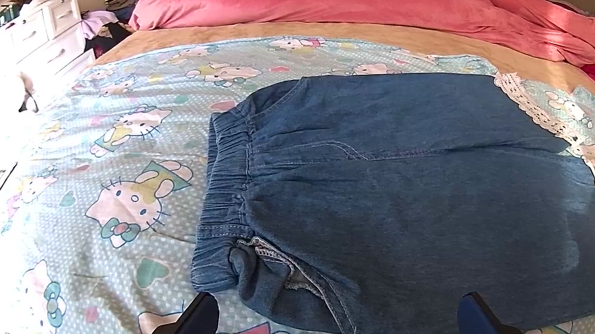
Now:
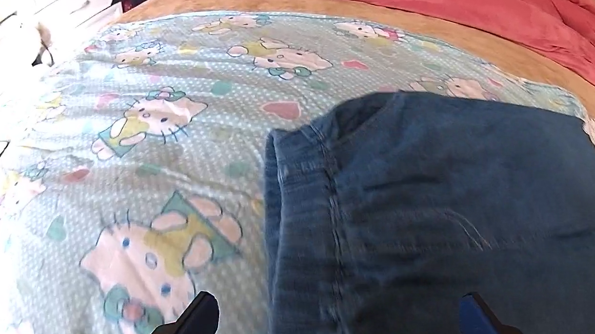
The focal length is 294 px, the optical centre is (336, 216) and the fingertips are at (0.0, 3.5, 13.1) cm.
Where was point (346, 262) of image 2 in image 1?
[252, 173]
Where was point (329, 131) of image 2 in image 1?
[249, 109]
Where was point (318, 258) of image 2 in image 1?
[234, 173]
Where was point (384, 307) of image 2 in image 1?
[274, 192]
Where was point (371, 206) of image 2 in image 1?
[271, 144]
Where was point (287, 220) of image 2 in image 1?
[219, 159]
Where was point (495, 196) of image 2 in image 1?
[377, 131]
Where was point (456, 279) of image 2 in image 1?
[334, 179]
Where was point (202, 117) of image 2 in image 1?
[169, 118]
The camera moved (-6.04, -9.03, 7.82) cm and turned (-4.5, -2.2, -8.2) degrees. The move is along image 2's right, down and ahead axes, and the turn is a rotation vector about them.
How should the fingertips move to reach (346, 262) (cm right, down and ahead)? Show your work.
In image 1: (252, 173)
Lens distortion: small
Without the rotation = (252, 173) rotated by (4.5, 2.2, 8.2) degrees = (271, 139)
Disparity in y = 139 - 262 = -123 px
Pixels from centre = 139 - 216 = -77 px
Depth = (focal length · move down - pixels from centre · move ahead) / disparity = (294 · (-9.03) - (-77) · 7.82) / (-123) = (-2654.82 - (-602.14)) / (-123) = -2052.68 / (-123) = 16.7 cm
Right of the camera = (x - centre x) · depth / focal length = (346 - 336) · 16.7 / 294 = 0.6 cm
Down from the camera = (y - centre y) · depth / focal length = (262 - 216) · 16.7 / 294 = 2.6 cm
From the fingertips = (right, down, depth) - fingertips = (0.6, 2.6, 16.7) - (0.0, 3.5, 13.1) = (0.6, -0.9, 3.6) cm
Would closing now pinch that exact spot? no
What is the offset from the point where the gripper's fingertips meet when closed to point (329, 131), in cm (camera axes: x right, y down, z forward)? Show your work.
In image 1: (249, 109)
Lens distortion: too large to triangulate
Estimated depth ≈ 21.5 cm
Right of the camera ≈ -0.5 cm
Down from the camera ≈ -6.4 cm
From the fingertips = (right, down, depth) - fingertips = (-0.5, -6.4, 21.5) - (0.0, 3.5, 13.1) = (-0.5, -9.9, 8.4) cm
Would closing now pinch that exact spot? no
